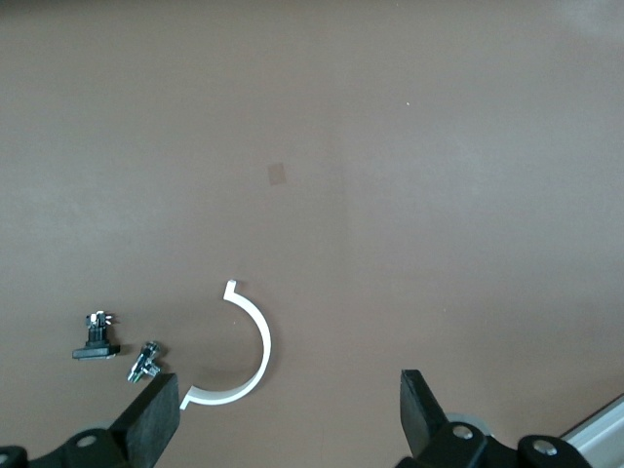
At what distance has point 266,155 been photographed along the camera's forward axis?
0.543 meters

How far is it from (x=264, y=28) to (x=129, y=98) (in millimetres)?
220

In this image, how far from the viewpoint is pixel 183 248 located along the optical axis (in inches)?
21.48

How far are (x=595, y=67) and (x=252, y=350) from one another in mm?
644

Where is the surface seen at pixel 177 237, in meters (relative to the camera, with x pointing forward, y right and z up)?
(0.545, -0.198, 0.001)

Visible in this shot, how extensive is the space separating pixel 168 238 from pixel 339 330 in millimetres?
282

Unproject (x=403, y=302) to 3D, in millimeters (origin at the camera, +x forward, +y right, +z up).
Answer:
(549, 128, -94)

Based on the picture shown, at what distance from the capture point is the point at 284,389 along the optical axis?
1.807 feet

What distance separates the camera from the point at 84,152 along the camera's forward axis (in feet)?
1.777

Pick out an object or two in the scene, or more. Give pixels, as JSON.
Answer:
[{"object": "white half ring", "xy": [267, 345]}]

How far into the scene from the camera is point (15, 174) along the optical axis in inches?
21.33

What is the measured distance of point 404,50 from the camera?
0.541 m

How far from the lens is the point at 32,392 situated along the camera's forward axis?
0.549 meters

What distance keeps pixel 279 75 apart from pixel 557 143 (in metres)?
0.415

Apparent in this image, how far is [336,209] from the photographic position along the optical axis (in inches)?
21.47
